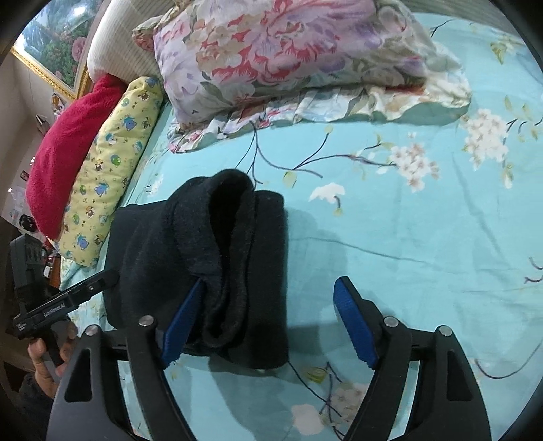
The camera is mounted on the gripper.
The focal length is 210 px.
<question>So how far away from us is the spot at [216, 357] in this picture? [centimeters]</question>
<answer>15.3 cm, roughly.</answer>
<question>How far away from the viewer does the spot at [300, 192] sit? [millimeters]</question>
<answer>Looks like 170 mm.</answer>
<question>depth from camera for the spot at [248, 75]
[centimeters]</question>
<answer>The camera is 18.5 cm from the spot at [248, 75].</answer>
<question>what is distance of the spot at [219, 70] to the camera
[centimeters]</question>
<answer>19.2 cm from the camera.</answer>
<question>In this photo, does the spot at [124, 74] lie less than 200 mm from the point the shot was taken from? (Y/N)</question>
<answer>N</answer>
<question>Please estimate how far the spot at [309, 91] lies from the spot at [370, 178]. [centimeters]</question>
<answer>About 12.5 cm.</answer>
